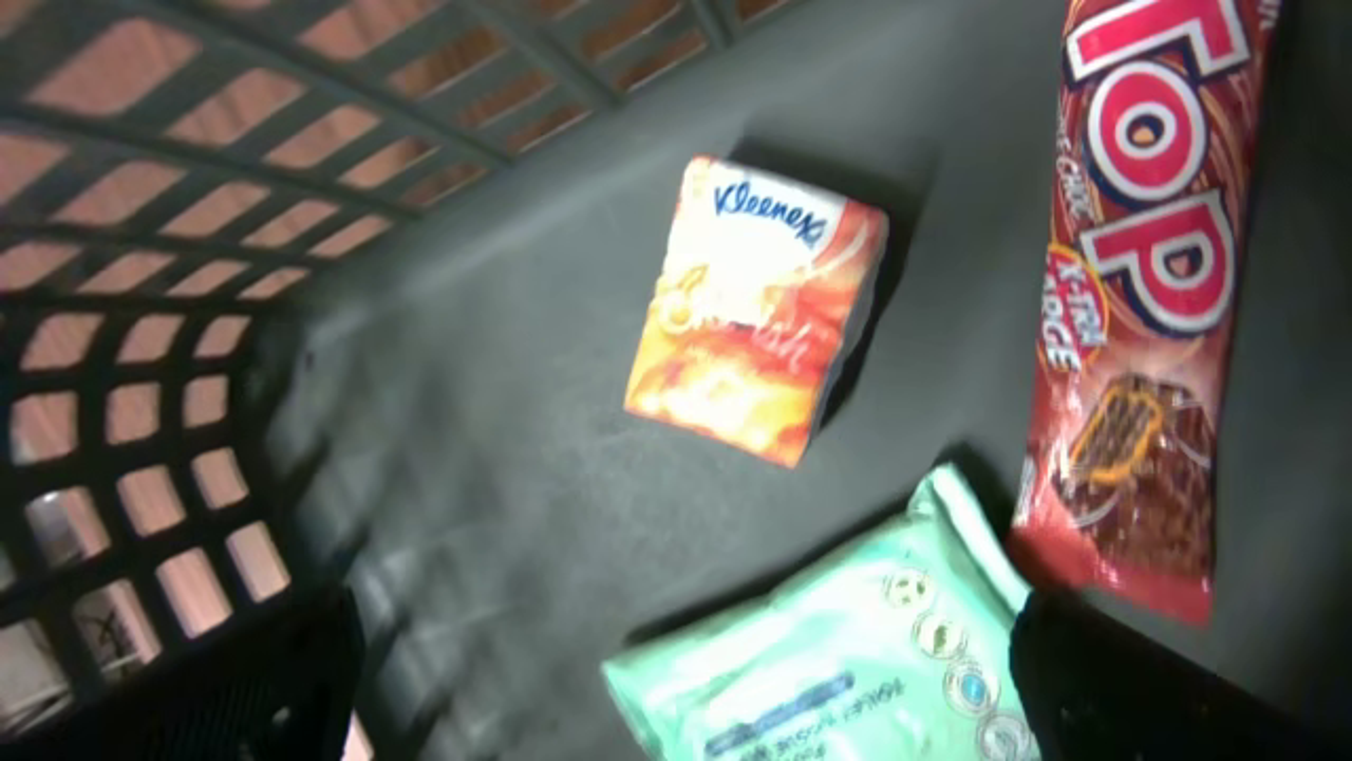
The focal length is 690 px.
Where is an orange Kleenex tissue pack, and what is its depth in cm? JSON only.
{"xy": [753, 311], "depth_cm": 17.4}
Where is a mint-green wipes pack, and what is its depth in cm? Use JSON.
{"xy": [848, 666], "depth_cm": 18.7}
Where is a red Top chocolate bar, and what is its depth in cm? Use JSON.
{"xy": [1133, 297], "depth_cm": 16.9}
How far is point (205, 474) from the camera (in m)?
0.23
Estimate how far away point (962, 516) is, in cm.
18.7
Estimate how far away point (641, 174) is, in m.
0.21
